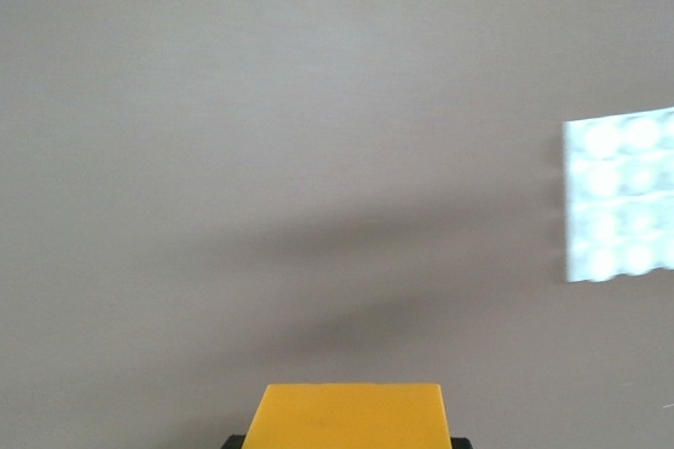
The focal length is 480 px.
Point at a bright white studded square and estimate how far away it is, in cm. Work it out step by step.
Pixel: (652, 191)
Edge pixels: (653, 110), (656, 269)
Size in the image = √((656 - 653)² + (269 - 110)²) = 159 px
Real size ≈ 12.7 cm
Distance = focal length × real size / size in the image = 480 × 12.7 / 159 = 38.3 cm
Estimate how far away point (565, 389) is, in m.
0.427
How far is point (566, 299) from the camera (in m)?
0.403
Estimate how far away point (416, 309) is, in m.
0.390
